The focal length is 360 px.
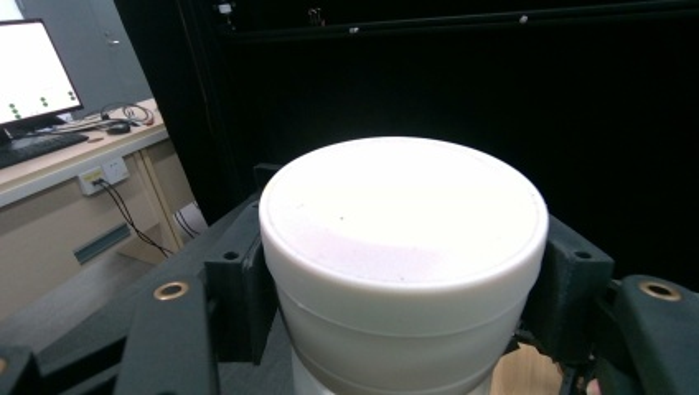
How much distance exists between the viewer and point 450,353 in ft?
0.21

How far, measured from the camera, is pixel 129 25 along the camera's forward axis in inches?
42.34

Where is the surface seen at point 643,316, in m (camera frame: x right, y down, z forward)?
(0.051, 0.020, 0.061)

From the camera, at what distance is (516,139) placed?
40.17 inches

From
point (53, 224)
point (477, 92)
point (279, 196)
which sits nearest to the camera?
point (279, 196)

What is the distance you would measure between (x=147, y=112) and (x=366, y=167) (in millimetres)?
1803

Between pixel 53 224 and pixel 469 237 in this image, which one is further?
pixel 53 224

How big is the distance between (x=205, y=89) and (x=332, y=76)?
46.9 cm

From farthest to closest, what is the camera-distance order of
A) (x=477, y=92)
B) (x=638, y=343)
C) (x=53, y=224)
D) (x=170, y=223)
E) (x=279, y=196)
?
(x=170, y=223)
(x=53, y=224)
(x=477, y=92)
(x=279, y=196)
(x=638, y=343)

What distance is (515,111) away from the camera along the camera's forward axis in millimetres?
988

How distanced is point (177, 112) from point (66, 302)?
43.47 inches

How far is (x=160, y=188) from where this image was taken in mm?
1476

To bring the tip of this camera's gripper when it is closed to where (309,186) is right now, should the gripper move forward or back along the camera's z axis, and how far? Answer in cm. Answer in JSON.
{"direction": "back", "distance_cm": 3.1}

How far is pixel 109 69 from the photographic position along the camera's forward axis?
4448mm

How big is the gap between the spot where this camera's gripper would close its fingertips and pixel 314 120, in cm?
118.9

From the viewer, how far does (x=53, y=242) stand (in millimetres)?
1160

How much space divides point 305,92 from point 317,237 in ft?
4.00

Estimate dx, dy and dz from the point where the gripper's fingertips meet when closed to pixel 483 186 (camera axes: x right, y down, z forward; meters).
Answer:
(0.020, -0.009, -0.033)

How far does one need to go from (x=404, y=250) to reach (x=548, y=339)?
4.5 cm

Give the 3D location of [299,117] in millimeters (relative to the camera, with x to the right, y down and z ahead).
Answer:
(-175, -286, 1280)

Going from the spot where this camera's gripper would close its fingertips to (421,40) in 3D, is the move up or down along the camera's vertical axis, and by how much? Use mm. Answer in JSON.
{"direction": "up", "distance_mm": 444}

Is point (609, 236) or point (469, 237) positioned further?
point (609, 236)

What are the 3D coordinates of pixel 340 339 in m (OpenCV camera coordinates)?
(-0.001, 0.026, 0.065)

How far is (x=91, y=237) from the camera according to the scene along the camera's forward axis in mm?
1265

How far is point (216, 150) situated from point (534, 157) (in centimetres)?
111.0

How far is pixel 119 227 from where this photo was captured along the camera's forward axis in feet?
4.44

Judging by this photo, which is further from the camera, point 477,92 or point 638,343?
point 477,92
